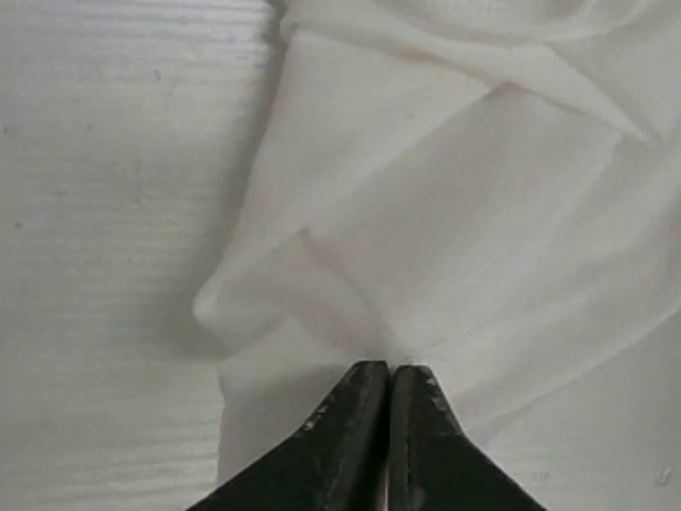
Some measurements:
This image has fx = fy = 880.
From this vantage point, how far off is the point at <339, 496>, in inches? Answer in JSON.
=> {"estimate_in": 3.5}
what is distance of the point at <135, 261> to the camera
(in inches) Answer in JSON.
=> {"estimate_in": 7.7}
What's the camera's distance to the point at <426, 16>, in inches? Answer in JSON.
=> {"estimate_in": 7.4}
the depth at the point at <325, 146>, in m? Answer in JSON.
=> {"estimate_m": 0.191}
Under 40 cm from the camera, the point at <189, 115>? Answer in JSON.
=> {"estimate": true}
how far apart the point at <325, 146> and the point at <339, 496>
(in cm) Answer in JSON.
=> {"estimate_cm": 11.2}
